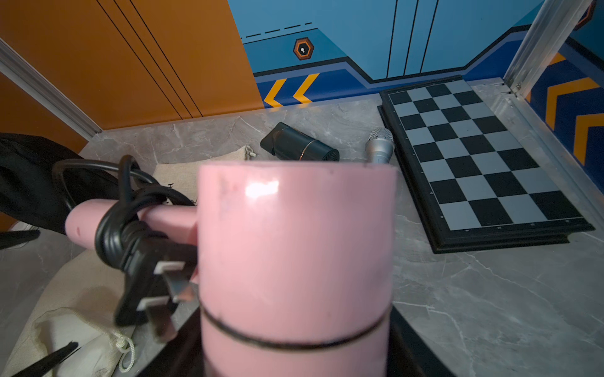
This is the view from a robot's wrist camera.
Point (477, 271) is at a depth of 27.1 cm.
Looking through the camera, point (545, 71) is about 41.4 cm away.
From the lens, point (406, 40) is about 44.7 cm away.
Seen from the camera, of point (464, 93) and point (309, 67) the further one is point (309, 67).
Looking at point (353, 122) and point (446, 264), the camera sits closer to point (446, 264).
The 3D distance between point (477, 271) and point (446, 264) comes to 3.3 cm.
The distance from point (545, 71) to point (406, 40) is 27.0 cm.
